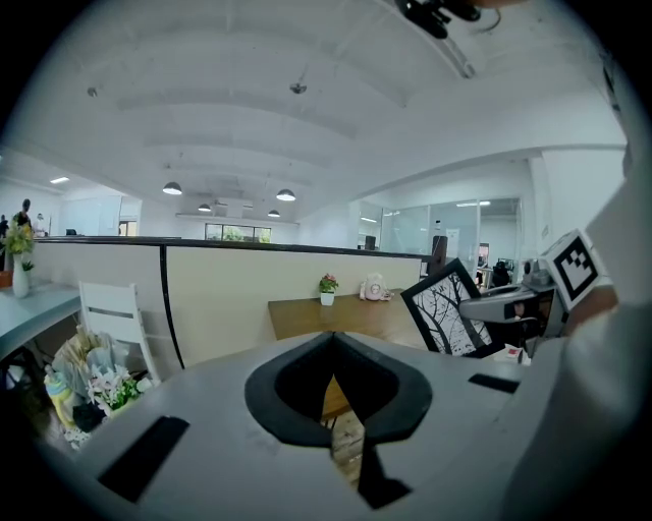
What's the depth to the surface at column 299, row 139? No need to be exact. 10 ft.
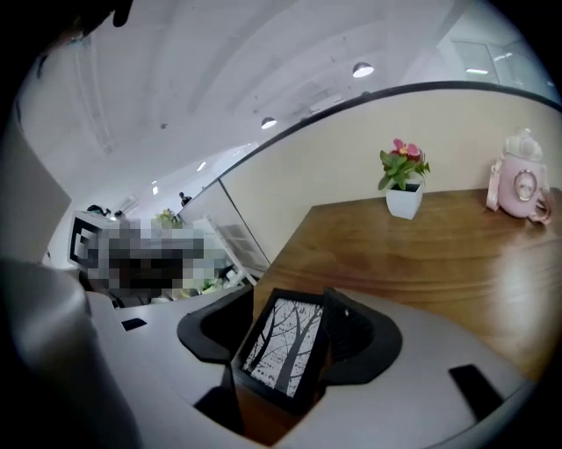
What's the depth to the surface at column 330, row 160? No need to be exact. 1 ft.
